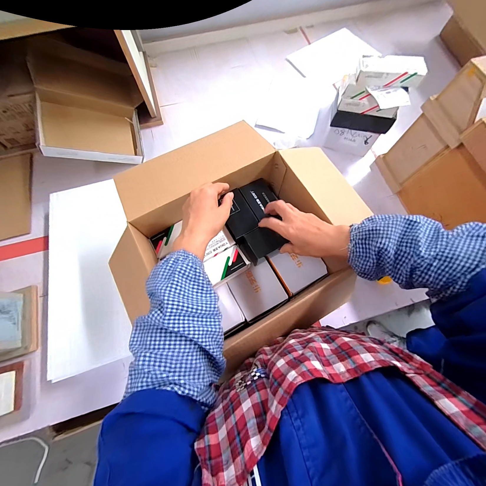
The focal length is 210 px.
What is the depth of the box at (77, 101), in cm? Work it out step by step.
Opposite edges: (67, 44), (67, 159)
True size ≈ 35.9 cm
Size in pixels = 159 − 44 = 115 px
Distance = focal length × true size / size in pixels = 210 × 35.9 / 115 = 65.6 cm
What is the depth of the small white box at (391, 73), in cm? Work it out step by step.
Opposite edges: (355, 71), (427, 71)
True size ≈ 18.1 cm
Size in pixels = 427 − 355 = 72 px
Distance = focal length × true size / size in pixels = 210 × 18.1 / 72 = 52.8 cm
